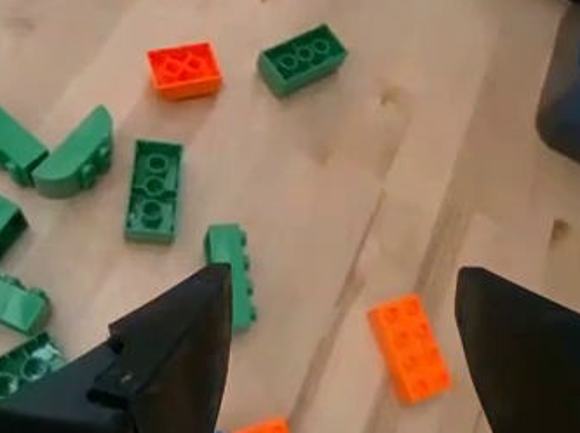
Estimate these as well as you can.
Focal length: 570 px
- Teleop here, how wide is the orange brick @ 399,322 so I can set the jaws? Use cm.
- approximately 3.5 cm
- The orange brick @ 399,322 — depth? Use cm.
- approximately 37.2 cm
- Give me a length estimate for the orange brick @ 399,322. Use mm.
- approximately 64 mm
